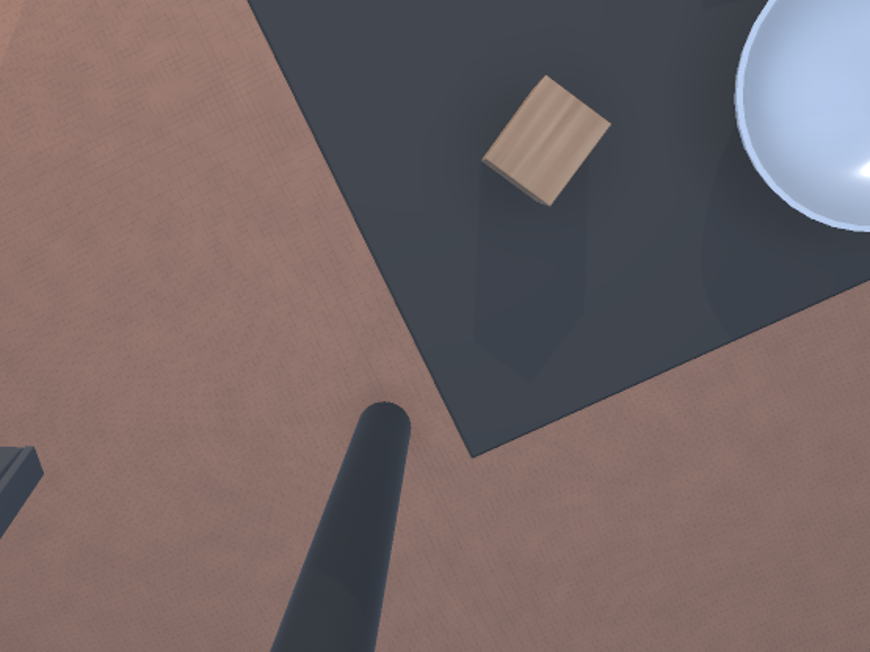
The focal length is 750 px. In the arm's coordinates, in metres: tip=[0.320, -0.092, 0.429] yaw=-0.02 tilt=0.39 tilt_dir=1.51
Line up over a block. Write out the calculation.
Block: pixel (546, 141)
Where the gripper would land: (454, 230)
Offset right in the picture ≈ 0.042 m
Offset up in the picture ≈ 0.048 m
Picture right, in the arm's axes = (cos(yaw), sin(yaw)) = (cos(-0.02), sin(-0.02)) = (1.000, -0.020)
Picture up, in the arm's axes = (-sin(yaw), cos(yaw)) = (0.020, 1.000)
Move = offset right · picture right + offset up · picture up = 0.042 · (1.000, -0.020) + 0.048 · (0.020, 1.000) = (0.043, 0.047) m
New position = tip + move = (0.320, -0.092) + (0.043, 0.047) = (0.363, -0.045) m
Length of the move = √(0.043² + 0.047²) = 0.064 m
Lined up before the move (within 0.02 m)? 0.064 ≥ 0.02, so no
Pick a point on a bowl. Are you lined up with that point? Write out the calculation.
Bowl: pixel (850, 86)
Where the gripper would land: (454, 230)
Offset right in the picture ≈ 0.212 m
Offset up in the picture ≈ 0.082 m
Picture right, in the arm's axes = (cos(yaw), sin(yaw)) = (cos(-0.02), sin(-0.02)) = (1.000, -0.020)
Picture up, in the arm's axes = (-sin(yaw), cos(yaw)) = (0.020, 1.000)
Move = offset right · picture right + offset up · picture up = 0.212 · (1.000, -0.020) + 0.082 · (0.020, 1.000) = (0.214, 0.078) m
New position = tip + move = (0.320, -0.092) + (0.214, 0.078) = (0.534, -0.014) m
Length of the move = √(0.214² + 0.078²) = 0.228 m
Lined up (within 0.02 m)? 0.228 ≥ 0.02, so no
